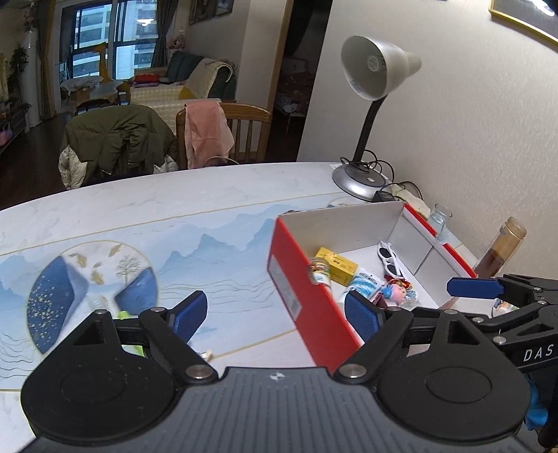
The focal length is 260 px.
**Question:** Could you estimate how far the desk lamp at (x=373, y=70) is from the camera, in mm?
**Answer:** roughly 443 mm

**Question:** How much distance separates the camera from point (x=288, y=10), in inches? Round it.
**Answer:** roughly 62 in

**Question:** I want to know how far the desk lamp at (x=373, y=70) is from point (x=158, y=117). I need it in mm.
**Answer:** roughly 977 mm

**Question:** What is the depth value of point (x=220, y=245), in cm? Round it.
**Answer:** roughly 46 cm

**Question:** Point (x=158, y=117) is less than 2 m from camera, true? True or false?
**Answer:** true

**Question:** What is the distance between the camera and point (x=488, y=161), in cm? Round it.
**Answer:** roughly 54 cm

